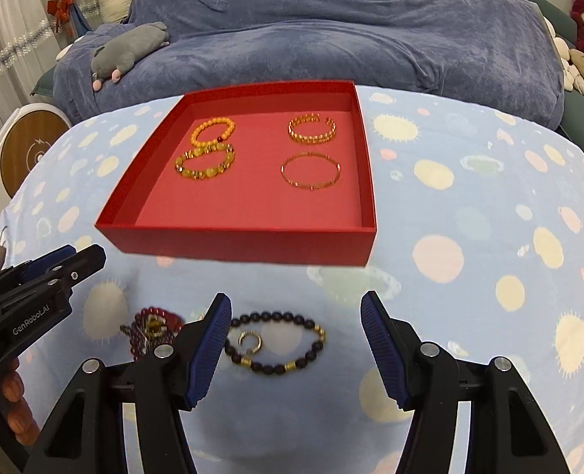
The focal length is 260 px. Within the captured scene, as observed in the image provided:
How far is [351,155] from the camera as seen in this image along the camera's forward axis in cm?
27.6

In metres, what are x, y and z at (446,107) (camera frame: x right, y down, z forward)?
(0.247, -0.207, 0.336)

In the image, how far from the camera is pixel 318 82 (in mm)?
300

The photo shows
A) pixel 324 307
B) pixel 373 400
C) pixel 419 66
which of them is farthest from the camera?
pixel 419 66

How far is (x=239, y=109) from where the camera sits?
34.3cm

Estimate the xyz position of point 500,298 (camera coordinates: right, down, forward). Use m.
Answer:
(0.176, 0.053, 0.169)

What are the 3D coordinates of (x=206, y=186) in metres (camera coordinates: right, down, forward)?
(-0.092, -0.054, 0.273)

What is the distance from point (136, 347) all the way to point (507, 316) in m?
0.309

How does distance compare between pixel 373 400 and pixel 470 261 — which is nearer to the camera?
pixel 373 400

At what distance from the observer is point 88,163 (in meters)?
0.353

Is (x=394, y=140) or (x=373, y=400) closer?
(x=373, y=400)

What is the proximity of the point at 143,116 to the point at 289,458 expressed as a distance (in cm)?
54.9

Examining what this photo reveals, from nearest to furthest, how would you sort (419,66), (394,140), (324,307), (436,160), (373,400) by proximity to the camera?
(373,400)
(324,307)
(436,160)
(394,140)
(419,66)

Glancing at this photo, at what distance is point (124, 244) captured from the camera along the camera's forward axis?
0.216m

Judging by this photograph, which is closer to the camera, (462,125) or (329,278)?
(329,278)

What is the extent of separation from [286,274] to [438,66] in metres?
0.828

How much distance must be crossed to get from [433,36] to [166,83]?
3.393ft

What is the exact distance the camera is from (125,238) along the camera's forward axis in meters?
0.205

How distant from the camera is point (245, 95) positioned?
12.76 inches

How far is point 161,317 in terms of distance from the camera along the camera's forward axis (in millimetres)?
189

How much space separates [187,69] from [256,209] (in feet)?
2.700

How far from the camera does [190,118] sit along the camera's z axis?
0.346 metres

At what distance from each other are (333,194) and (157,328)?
0.195 meters
